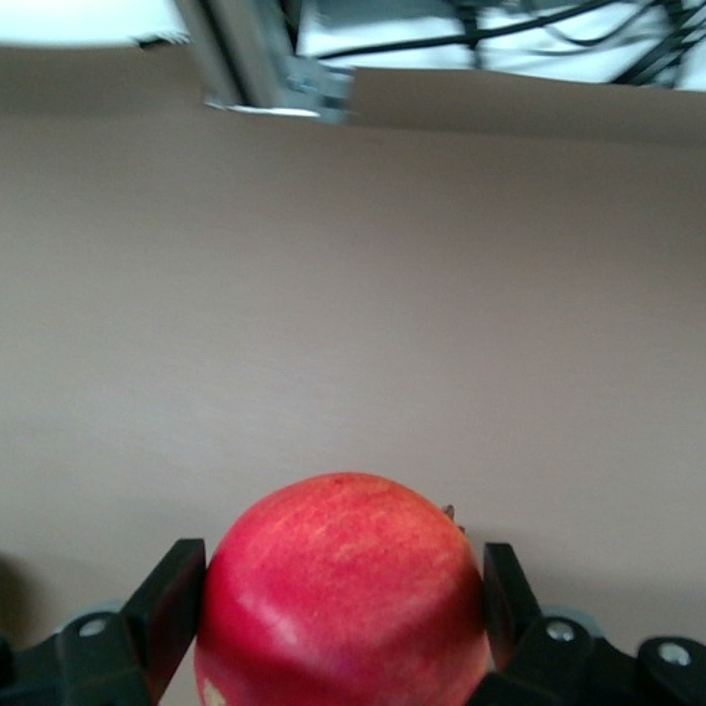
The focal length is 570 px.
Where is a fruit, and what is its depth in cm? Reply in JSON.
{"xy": [344, 589], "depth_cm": 12.4}
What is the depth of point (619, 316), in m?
0.310
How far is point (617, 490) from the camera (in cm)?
28.6
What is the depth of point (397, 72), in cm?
35.6
